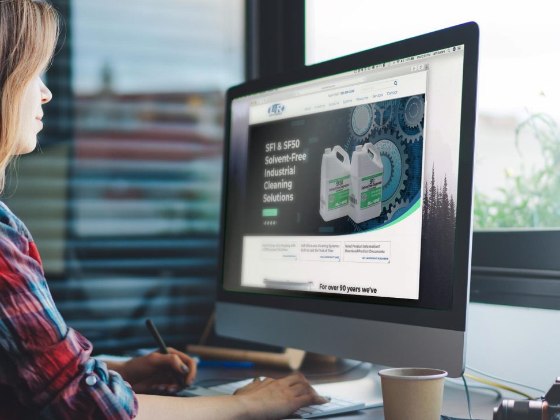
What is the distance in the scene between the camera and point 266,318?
102cm

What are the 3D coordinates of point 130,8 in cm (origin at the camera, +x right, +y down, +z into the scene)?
(-44, -59, 164)

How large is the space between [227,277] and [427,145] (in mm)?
508

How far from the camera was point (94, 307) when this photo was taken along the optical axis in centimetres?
157

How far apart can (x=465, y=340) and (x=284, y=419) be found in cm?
26

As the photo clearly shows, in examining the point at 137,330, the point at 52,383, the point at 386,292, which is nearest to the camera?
the point at 52,383

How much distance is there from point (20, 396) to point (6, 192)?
1.02 metres

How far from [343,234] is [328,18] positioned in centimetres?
91

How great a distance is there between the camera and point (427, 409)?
659 millimetres

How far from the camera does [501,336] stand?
3.68ft

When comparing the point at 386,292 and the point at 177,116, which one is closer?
the point at 386,292

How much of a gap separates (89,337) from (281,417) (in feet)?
3.07

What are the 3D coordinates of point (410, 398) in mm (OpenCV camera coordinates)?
(153, 222, 657)

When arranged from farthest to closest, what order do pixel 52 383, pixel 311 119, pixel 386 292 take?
pixel 311 119 > pixel 386 292 > pixel 52 383

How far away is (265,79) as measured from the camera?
1.08m

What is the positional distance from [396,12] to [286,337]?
862 millimetres

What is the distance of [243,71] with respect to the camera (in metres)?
1.79

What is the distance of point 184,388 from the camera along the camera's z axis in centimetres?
99

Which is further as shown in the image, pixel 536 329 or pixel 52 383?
pixel 536 329

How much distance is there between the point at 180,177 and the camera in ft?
5.50

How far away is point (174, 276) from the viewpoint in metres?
1.66

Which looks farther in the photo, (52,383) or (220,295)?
(220,295)

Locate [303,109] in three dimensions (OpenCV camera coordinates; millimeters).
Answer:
(42, -181, 1003)
